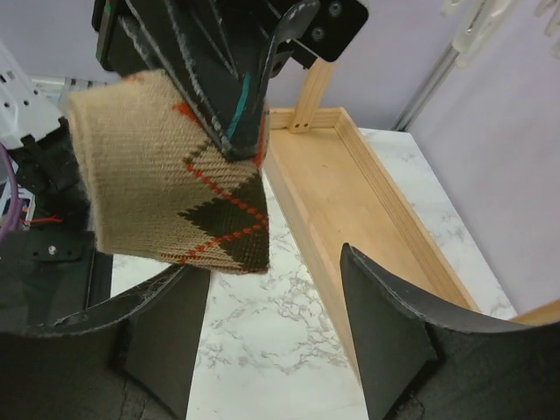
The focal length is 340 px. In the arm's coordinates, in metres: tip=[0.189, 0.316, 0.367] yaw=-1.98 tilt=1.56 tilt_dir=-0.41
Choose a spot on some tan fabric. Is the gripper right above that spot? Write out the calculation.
Tan fabric: pixel (171, 203)
Where the gripper would land: (191, 407)
Error right in the image ~ -0.044 m
Error up in the image ~ -0.011 m (as if seen from straight overhead; perspective puts the point's pixel above the landing spot)
Image right, in the arm's axes = (cos(yaw), sin(yaw)) = (cos(-1.98), sin(-1.98)) = (-0.398, -0.917)
Image up, in the arm's axes = (-sin(yaw), cos(yaw)) = (0.917, -0.398)
Move = error right * image right + error up * image up = -0.044 * (-0.398, -0.917) + (-0.011) * (0.917, -0.398) = (0.007, 0.045) m
Goal = tip + move = (0.189, 0.316) + (0.007, 0.045) = (0.196, 0.361) m
Length of the move = sqrt(0.007**2 + 0.045**2) = 0.046 m
Lined up (within 0.02 m)? 0.046 >= 0.02, so no
